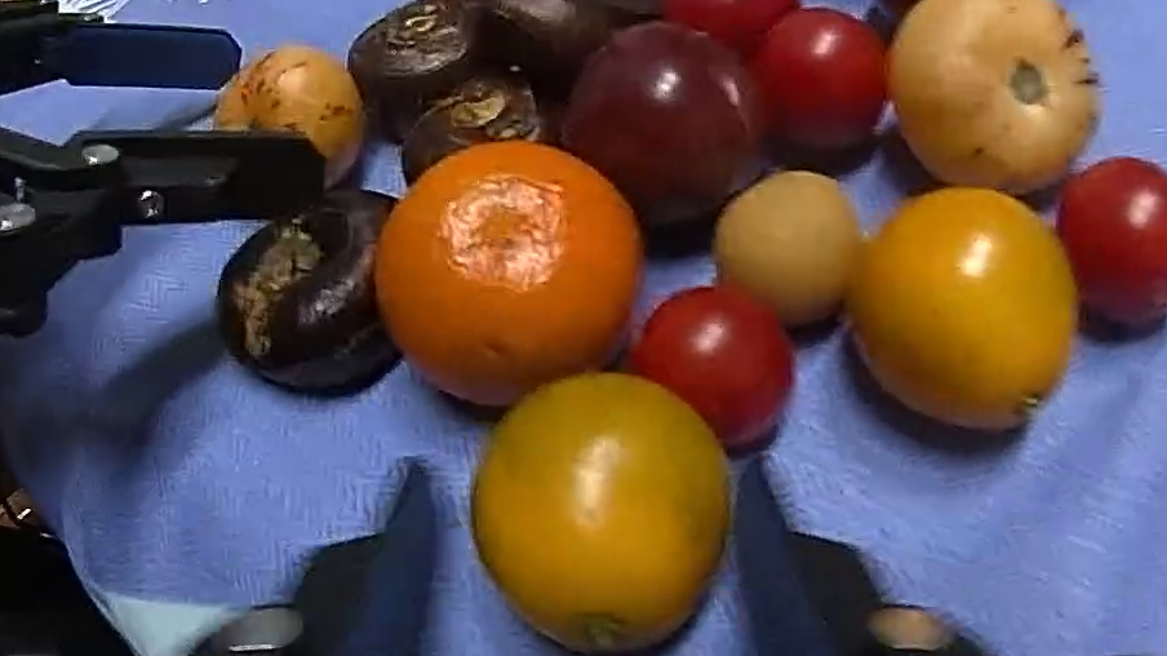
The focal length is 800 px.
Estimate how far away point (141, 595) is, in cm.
13.6
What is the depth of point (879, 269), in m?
0.12
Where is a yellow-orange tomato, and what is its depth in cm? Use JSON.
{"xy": [600, 513], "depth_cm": 9.6}
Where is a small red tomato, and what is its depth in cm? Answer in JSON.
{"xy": [713, 360], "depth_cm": 12.0}
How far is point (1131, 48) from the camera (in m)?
0.16
